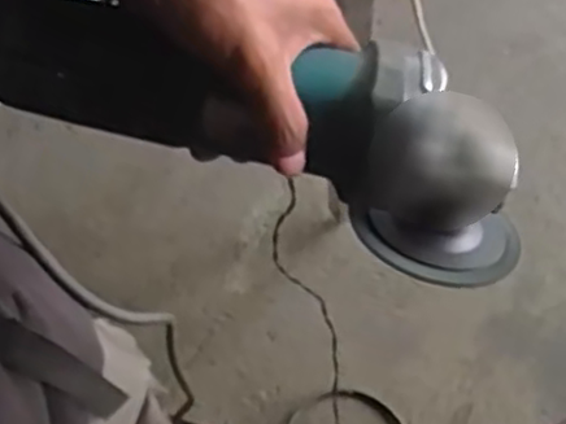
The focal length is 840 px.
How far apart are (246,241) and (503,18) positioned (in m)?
0.647

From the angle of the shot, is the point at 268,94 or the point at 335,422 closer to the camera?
the point at 268,94

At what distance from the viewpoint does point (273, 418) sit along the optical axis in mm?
1311

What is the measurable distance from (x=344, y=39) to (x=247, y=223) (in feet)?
3.285

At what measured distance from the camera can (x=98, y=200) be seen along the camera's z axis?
1423 mm

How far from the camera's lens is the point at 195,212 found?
4.656ft

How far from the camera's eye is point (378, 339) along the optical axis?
1.337 metres

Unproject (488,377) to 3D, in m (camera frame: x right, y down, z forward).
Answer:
(0.314, 0.253, 1.289)

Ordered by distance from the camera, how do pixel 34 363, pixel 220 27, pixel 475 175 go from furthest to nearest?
1. pixel 34 363
2. pixel 475 175
3. pixel 220 27

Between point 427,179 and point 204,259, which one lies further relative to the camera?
point 204,259

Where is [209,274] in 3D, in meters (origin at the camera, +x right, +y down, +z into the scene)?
(-0.121, 0.102, 1.388)

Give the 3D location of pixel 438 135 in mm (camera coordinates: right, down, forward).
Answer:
(72, -36, 390)

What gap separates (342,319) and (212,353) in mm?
214

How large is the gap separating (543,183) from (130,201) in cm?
70.0

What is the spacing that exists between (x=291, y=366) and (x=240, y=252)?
0.206m

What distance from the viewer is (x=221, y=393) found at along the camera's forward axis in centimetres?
132.6

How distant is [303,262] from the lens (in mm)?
1380

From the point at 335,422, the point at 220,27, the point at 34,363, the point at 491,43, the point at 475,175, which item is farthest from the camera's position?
the point at 491,43

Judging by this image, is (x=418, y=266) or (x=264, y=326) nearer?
(x=418, y=266)

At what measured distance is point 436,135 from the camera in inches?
15.31

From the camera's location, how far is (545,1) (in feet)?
5.117

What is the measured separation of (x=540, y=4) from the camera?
1.563m

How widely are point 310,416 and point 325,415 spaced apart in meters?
0.022
